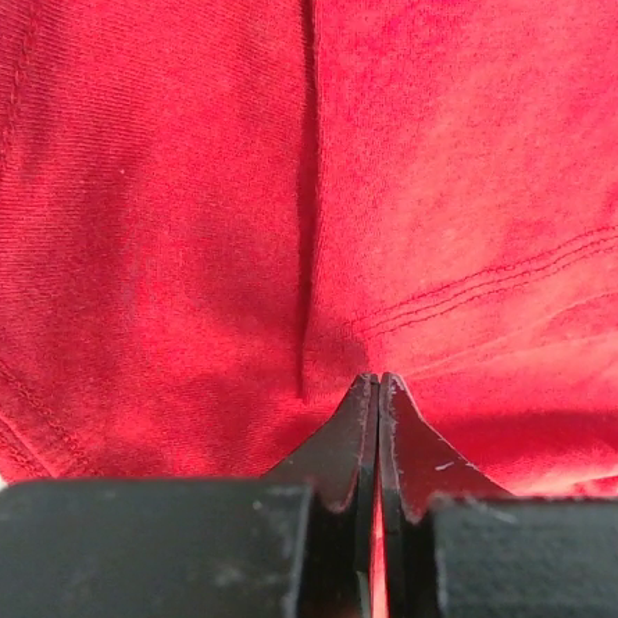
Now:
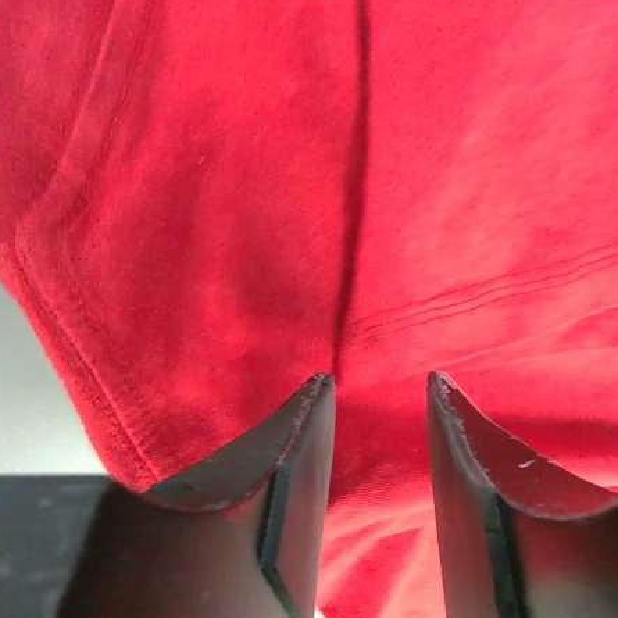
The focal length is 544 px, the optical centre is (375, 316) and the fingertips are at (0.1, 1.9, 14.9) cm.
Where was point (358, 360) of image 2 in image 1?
[324, 376]
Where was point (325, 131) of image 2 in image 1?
[271, 128]
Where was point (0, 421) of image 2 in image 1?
out of view
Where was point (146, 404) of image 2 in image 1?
[80, 450]
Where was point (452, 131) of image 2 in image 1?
[416, 122]
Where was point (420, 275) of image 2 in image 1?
[386, 281]
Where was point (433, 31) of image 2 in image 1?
[390, 9]
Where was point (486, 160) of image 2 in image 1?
[456, 152]
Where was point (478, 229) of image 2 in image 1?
[449, 227]
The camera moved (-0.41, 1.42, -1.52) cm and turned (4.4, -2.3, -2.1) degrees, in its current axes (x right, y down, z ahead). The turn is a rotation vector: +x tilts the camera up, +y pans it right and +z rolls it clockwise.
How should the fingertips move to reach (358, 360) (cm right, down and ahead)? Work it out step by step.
Same point in image 1: (324, 376)
Lens distortion: small
Corrected for the turn = (324, 376) rotated by (-4.4, 2.3, 2.1) degrees = (343, 417)
Shift in y = 417 - 360 = 57 px
Pixels from centre = 417 - 316 = 101 px
Depth = (focal length × move down - pixels from centre × move ahead) / shift = (544 × 1.42 - 101 × (-1.52)) / 57 = (772.48 - (-153.52)) / 57 = 926 / 57 = 16.2 cm
Right of the camera = (x - centre x) × depth / focal length = (358 - 375) × 16.2 / 544 = -0.5 cm
Down from the camera = (y - centre y) × depth / focal length = (360 - 316) × 16.2 / 544 = 1.3 cm
Offset = (right, down, depth) - fingertips = (-0.5, 1.3, 16.2) - (0.1, 1.9, 14.9) = (-0.6, -0.6, 1.3) cm
Between the fingers? maybe
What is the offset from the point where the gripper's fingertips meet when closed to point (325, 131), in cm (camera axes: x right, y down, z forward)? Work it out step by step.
Same point in image 1: (271, 128)
Lens distortion: small
Corrected for the turn = (271, 128) rotated by (-4.4, 2.3, 2.1) degrees = (302, 172)
Shift in y = 172 - 131 = 41 px
Pixels from centre = 172 - 316 = -144 px
Depth = (focal length × move down - pixels from centre × move ahead) / shift = (544 × 1.42 - (-144) × (-1.52)) / 41 = (772.48 - 218.88) / 41 = 553.6 / 41 = 13.5 cm
Right of the camera = (x - centre x) × depth / focal length = (325 - 375) × 13.5 / 544 = -1.2 cm
Down from the camera = (y - centre y) × depth / focal length = (131 - 316) × 13.5 / 544 = -4.6 cm
Offset = (right, down, depth) - fingertips = (-1.2, -4.6, 13.5) - (0.1, 1.9, 14.9) = (-1.3, -6.5, -1.4) cm
Between the fingers? no
